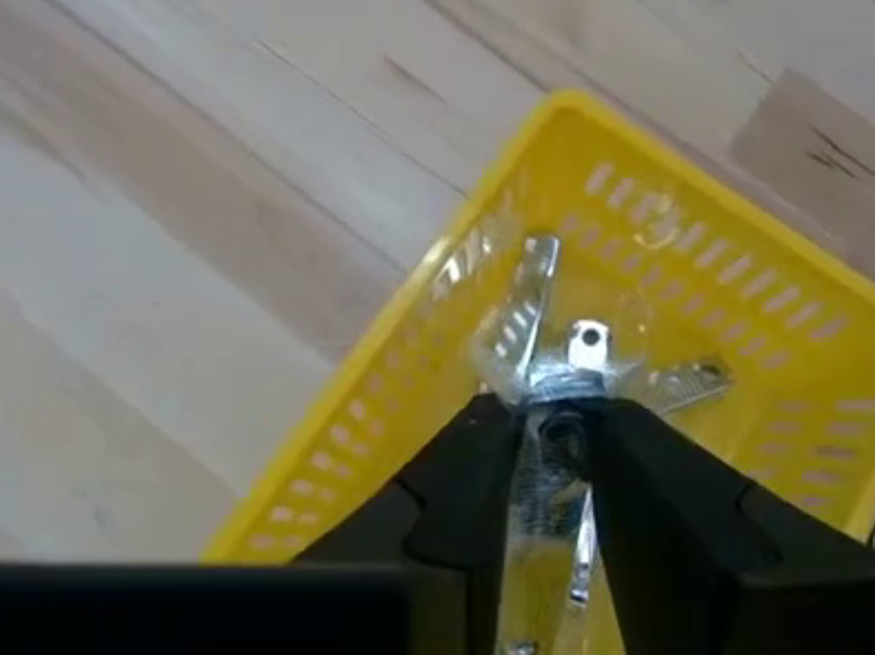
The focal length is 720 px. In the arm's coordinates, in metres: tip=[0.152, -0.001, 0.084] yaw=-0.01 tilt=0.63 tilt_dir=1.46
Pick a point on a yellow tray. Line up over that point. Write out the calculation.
Yellow tray: pixel (833, 358)
Spot straight below the gripper: (551, 418)
Gap right in the image ~ 0.083 m
Gap up in the image ~ 0.022 m
Image right, in the arm's axes = (cos(yaw), sin(yaw)) = (cos(-0.01), sin(-0.01)) = (1.000, -0.010)
Image up, in the arm's axes = (-sin(yaw), cos(yaw)) = (0.010, 1.000)
Move = gap right * image right + gap up * image up = 0.083 * (1.000, -0.010) + 0.022 * (0.010, 1.000) = (0.083, 0.021) m
Target = tip + move = (0.152, -0.001) + (0.083, 0.021) = (0.235, 0.020) m
Distance to move = sqrt(0.083**2 + 0.021**2) = 0.086 m
Lined up before moving (within 0.02 m)? 0.086 >= 0.02, so no
